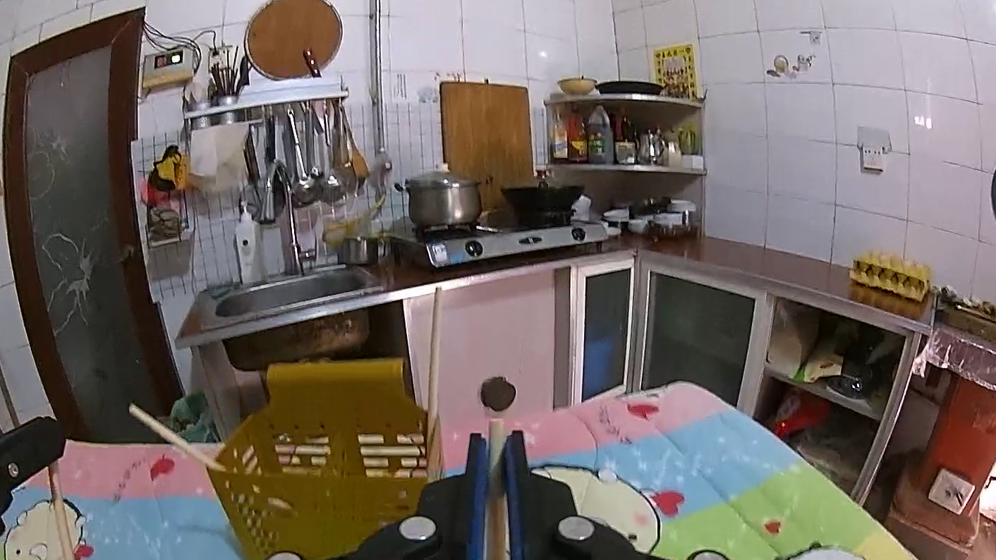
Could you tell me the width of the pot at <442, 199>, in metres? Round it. 0.2 m
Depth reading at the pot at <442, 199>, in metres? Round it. 1.3 m
